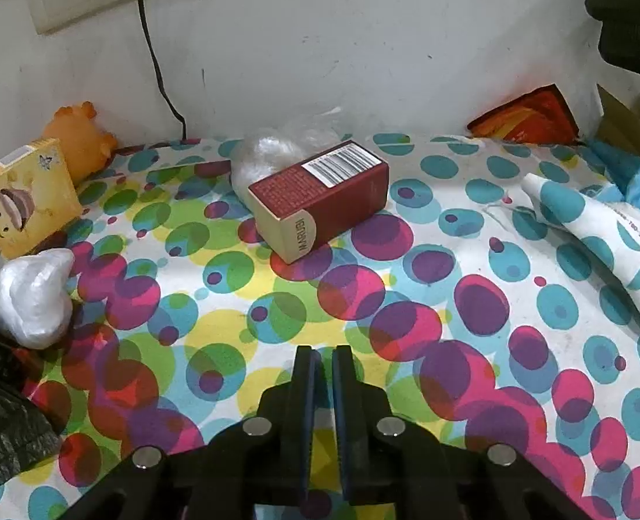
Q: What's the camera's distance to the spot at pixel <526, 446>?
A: Maybe 10.1 cm.
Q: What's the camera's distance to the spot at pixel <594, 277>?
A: Maybe 14.6 cm.
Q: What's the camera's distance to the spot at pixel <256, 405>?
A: Maybe 12.1 cm.
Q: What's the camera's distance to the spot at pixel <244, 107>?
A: Maybe 22.4 cm.
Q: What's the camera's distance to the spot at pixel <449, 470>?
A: Maybe 6.2 cm.
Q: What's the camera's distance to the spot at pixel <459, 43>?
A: Maybe 18.4 cm.
